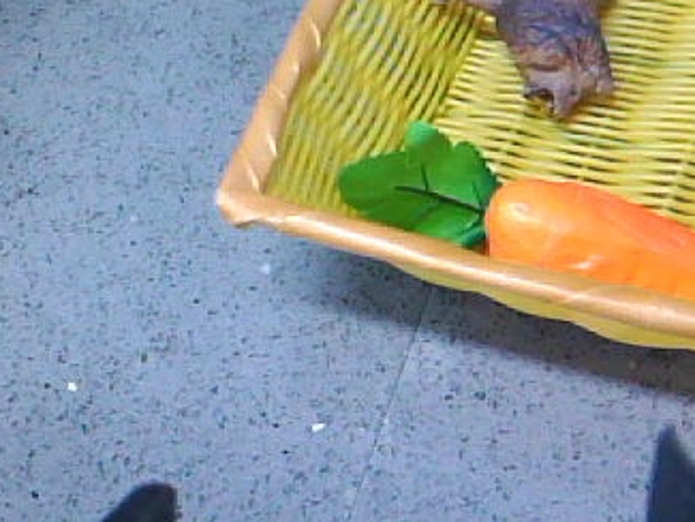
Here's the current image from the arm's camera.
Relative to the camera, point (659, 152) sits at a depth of 0.39 m.
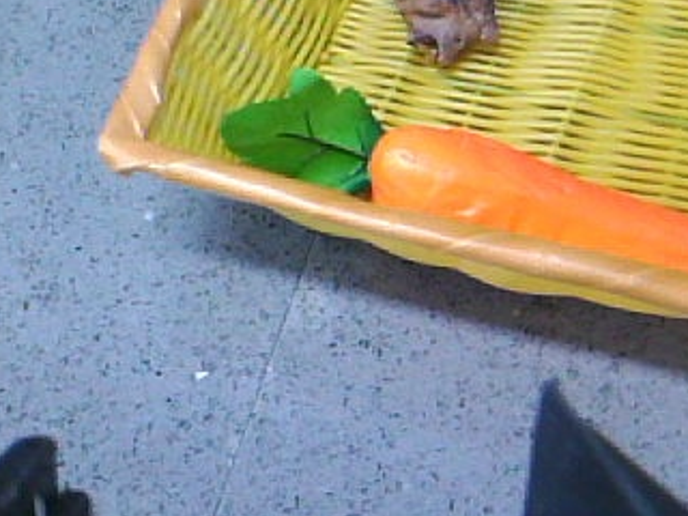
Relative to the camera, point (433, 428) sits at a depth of 0.35 m.
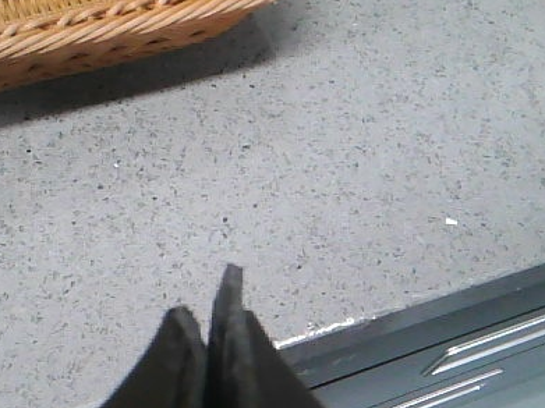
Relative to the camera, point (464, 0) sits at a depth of 0.39 m.
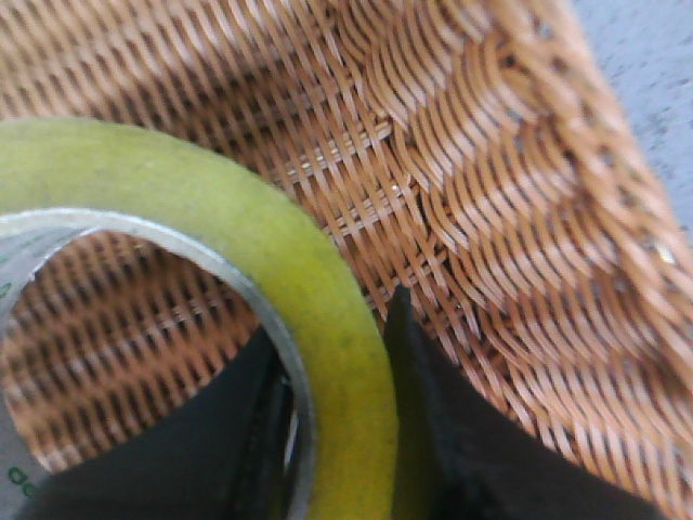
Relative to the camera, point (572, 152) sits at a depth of 0.12 m.
